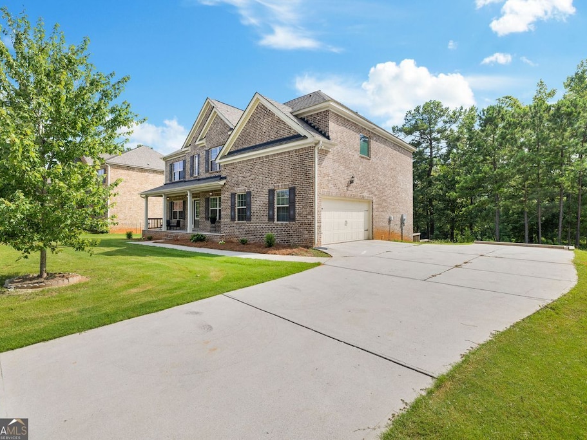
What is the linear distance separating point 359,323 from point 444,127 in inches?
1333

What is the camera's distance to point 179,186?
1956cm

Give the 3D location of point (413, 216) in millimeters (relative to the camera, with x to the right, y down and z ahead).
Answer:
(14253, -394, 33463)

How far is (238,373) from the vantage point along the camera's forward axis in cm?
291

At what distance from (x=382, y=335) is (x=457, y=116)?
113 ft

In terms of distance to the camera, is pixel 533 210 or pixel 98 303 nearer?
pixel 98 303

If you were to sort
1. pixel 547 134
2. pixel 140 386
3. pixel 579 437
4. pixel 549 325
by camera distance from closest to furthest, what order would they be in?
pixel 579 437 < pixel 140 386 < pixel 549 325 < pixel 547 134

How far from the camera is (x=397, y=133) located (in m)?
34.3

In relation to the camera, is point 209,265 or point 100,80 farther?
point 209,265

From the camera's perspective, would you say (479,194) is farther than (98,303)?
Yes

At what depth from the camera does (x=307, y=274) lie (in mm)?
7443

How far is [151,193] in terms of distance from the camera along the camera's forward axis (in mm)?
20856

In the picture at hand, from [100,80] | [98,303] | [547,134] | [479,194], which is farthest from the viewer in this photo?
[479,194]

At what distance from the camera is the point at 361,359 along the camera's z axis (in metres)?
3.16

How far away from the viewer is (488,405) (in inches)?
91.6

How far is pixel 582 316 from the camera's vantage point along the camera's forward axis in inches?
165

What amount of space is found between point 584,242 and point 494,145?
10880 millimetres

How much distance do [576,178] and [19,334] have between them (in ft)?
96.0

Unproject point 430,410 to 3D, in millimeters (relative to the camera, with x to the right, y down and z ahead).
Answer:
(1112, 1546, 2292)

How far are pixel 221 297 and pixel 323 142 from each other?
8630 millimetres

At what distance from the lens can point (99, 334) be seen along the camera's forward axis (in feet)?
13.1

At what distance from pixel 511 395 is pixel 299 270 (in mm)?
5746

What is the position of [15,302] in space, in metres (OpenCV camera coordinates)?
(-5.36, 1.59, 5.43)
